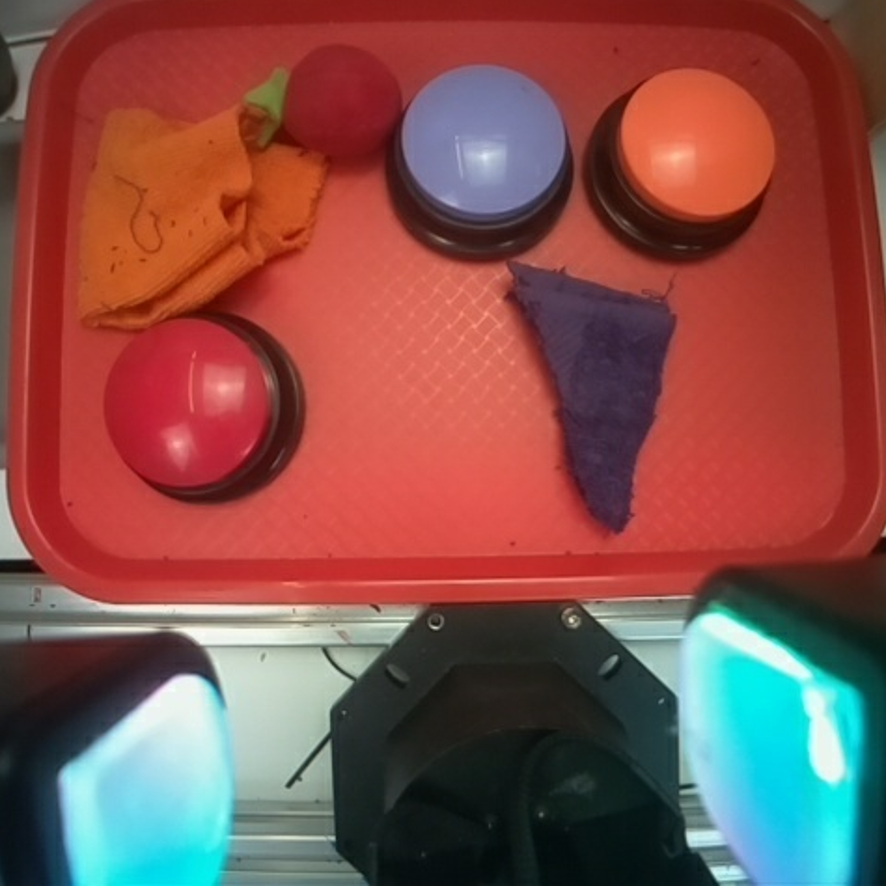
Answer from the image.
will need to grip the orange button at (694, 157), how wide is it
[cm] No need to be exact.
8 cm

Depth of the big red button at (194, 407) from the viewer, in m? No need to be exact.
0.27 m

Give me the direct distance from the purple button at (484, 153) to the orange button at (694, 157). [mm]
98 mm

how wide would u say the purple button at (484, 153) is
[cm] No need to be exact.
8 cm

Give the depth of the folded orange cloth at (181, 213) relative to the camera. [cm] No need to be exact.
29 cm

